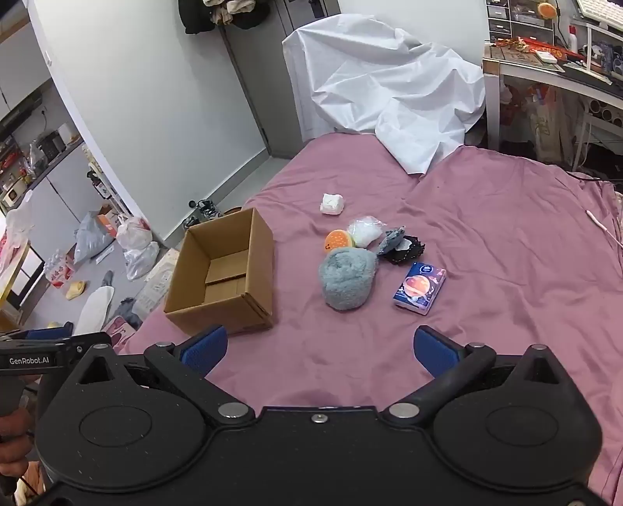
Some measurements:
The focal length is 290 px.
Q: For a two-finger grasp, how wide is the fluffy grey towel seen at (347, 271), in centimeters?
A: 7.6 cm
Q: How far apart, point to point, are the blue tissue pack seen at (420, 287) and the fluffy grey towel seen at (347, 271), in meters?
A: 0.104 m
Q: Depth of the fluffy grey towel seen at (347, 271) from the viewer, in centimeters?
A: 38.9 cm
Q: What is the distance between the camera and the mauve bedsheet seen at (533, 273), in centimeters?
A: 35.8 cm
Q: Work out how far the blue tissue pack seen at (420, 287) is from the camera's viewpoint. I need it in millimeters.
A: 382 mm
